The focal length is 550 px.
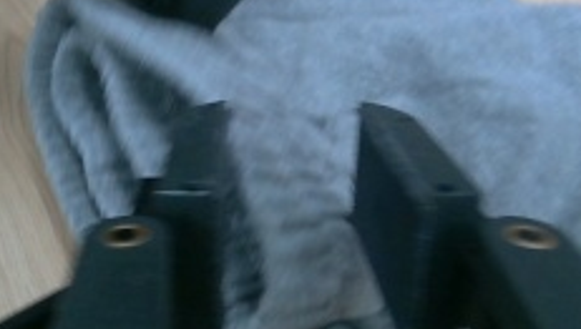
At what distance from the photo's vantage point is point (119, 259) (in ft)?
0.210

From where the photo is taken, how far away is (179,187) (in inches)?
2.98

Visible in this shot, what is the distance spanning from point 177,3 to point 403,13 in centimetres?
9.1

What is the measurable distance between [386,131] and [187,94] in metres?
0.072

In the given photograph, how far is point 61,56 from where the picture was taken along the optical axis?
17.6cm

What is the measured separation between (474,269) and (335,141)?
9.3cm

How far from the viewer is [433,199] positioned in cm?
7.5

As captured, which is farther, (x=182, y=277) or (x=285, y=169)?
(x=285, y=169)

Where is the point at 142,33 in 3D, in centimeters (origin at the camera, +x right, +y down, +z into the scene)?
(-4.3, -3.8, 15.4)

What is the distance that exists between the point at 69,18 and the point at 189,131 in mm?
102

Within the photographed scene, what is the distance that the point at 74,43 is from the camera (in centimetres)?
17.3

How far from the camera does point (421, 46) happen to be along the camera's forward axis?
0.183 m

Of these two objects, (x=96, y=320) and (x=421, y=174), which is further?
(x=421, y=174)

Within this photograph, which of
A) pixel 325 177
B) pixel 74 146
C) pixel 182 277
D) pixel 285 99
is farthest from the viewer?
pixel 74 146

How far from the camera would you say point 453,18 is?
0.624ft

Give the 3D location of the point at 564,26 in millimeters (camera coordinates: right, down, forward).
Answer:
(90, -46, 183)

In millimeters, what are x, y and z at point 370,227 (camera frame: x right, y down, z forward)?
(13, 10, 95)

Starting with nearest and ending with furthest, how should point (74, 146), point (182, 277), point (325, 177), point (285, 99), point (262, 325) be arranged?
point (182, 277) < point (262, 325) < point (325, 177) < point (285, 99) < point (74, 146)

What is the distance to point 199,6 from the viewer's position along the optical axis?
14.9cm

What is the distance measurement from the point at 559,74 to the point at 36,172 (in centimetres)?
19.3

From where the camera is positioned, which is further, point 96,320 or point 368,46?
point 368,46

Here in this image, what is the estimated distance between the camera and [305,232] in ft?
0.422

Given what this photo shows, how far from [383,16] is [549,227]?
0.143 m
